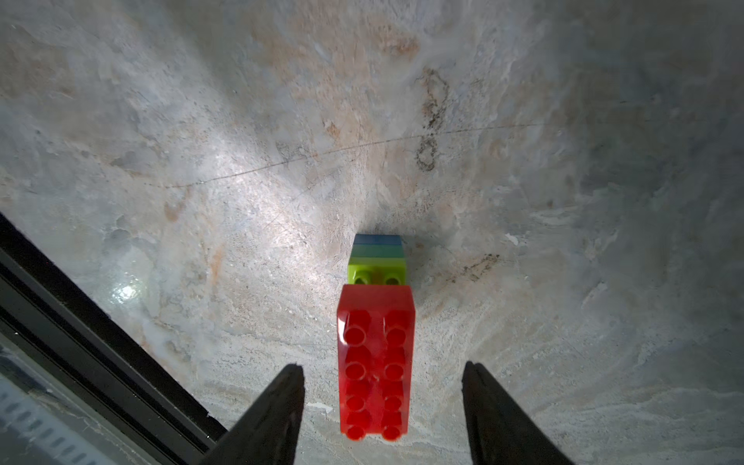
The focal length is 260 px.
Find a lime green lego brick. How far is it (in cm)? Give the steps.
Position in the image: (370, 270)
Edges: (347, 270), (405, 271)
Size in pixels = √((405 − 347)² + (271 − 270)²) = 58 px
Physical size ≈ 3.3 cm
Depth = focal length × physical size / size in pixels = 260 × 3.3 / 58 = 14.8 cm
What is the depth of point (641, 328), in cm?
21.3
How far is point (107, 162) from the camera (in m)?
0.163
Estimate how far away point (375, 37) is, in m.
0.148
